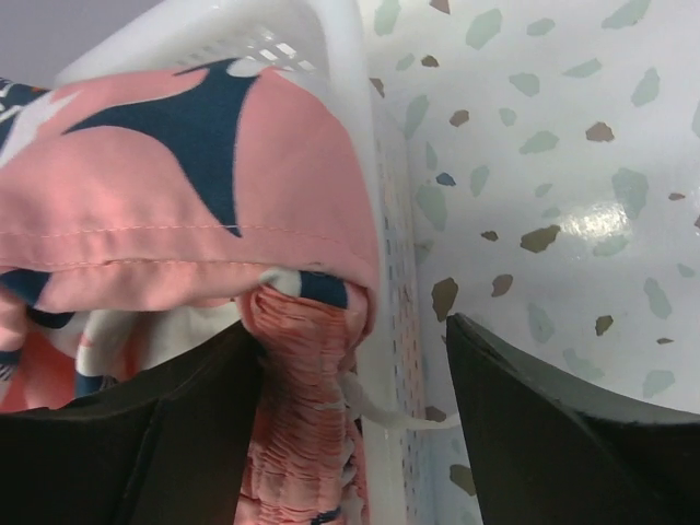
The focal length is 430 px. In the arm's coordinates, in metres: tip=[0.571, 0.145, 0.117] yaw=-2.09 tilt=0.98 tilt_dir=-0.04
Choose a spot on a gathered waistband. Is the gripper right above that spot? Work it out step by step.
Gathered waistband: at (301, 383)
Where the gripper would land: (459, 296)
Gap right in the image ≈ 0.007 m, ignoring height (the point only appears left of the landing spot because of the viewpoint)
Gap up in the image ≈ -0.011 m
Image right, in the arm's axes = (cos(yaw), sin(yaw)) = (cos(-2.09), sin(-2.09)) = (-0.496, -0.868)
Image up, in the arm's axes = (-sin(yaw), cos(yaw)) = (0.868, -0.496)
Move = gap right × image right + gap up × image up = 0.007 × (-0.496, -0.868) + (-0.011) × (0.868, -0.496) = (-0.013, -0.001) m
Target = tip + move = (0.571, 0.145) + (-0.013, -0.001) = (0.558, 0.144) m
Length of the move = √((-0.013)² + (-0.001)²) = 0.013 m
Lined up (within 0.02 m)? 0.013 < 0.02, so yes
